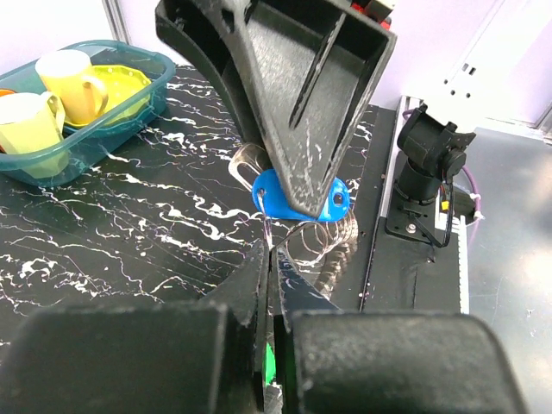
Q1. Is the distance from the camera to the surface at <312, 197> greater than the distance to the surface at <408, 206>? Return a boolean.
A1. false

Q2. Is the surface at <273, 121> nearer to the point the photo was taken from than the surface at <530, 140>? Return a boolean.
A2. true

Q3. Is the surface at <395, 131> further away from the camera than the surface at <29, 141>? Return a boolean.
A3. true

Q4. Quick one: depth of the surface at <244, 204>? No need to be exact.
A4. Depth: 52 centimetres.

